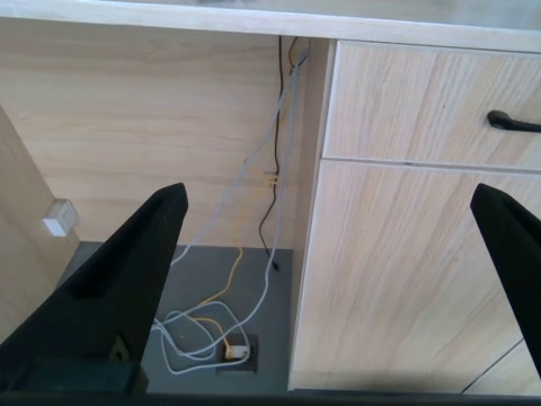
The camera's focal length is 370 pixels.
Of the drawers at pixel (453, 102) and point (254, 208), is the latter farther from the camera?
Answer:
yes
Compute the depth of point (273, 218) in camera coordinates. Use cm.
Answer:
I'd say 117.9 centimeters.
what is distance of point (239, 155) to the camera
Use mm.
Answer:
Somewhere near 1019 millimeters.
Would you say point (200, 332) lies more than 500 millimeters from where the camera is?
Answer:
yes
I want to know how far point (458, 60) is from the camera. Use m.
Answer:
Around 0.281 meters.
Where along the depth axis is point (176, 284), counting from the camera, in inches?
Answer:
Depth: 47.7 inches.
